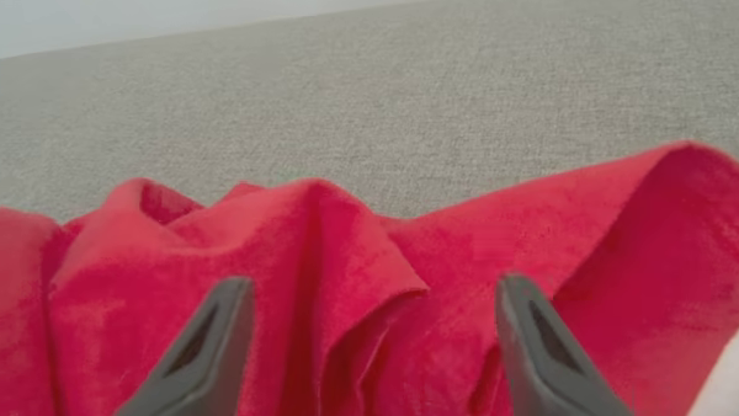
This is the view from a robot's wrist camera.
Query: Say whether the point at (551, 366) sits closer to the lens than the point at (730, 243) does. Yes or no?
Result: Yes
Query: Say whether the point at (633, 222) sits closer to the lens than the point at (233, 164) does. Yes or no?
Result: Yes
Query: Say whether the point at (617, 238) sits closer to the lens than the point at (508, 137) does. Yes or no?
Result: Yes
